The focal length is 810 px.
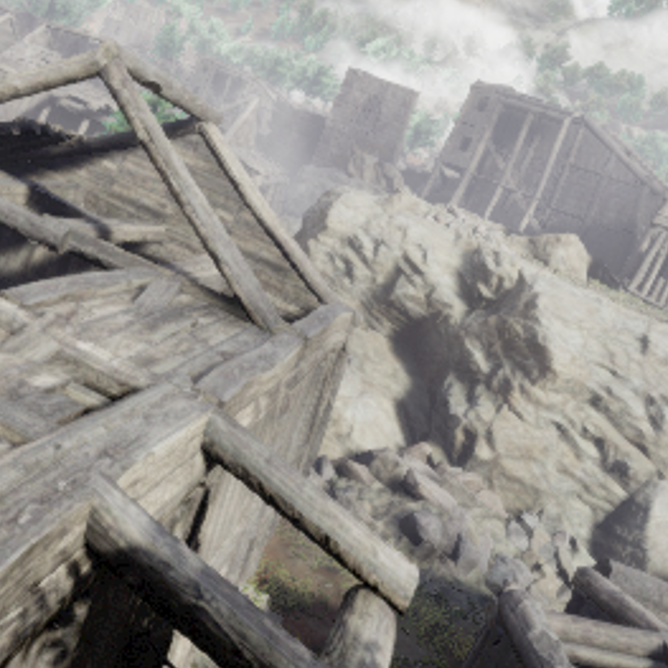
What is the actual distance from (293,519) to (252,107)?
38.4m

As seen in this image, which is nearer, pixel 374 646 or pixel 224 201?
pixel 374 646

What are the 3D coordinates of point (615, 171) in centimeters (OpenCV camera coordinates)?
(1658, -1008, 5025)

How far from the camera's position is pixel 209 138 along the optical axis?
17234 millimetres

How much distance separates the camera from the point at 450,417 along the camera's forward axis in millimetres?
23302

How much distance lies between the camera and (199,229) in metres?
12.6

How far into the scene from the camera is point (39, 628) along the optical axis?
5459 mm

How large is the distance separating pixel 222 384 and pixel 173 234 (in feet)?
29.9

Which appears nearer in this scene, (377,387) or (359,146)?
(377,387)

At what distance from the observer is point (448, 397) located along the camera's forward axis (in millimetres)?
23702

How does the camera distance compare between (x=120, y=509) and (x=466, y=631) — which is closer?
(x=120, y=509)

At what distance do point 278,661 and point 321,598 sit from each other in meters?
11.2

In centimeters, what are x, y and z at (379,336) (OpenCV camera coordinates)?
(133, -11, 2703)

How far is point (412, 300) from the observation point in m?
26.2

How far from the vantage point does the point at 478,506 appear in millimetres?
21166

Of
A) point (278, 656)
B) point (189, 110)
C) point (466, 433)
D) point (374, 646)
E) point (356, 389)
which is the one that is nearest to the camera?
point (278, 656)

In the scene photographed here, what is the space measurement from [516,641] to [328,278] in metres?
16.8

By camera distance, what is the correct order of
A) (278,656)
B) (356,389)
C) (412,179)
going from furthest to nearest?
(412,179), (356,389), (278,656)

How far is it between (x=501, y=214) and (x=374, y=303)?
29212mm

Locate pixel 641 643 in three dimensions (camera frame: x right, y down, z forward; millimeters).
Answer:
(4044, 4021, 12745)

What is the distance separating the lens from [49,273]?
18.4 m

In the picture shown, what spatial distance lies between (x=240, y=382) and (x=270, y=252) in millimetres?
8259

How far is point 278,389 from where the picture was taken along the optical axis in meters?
11.6
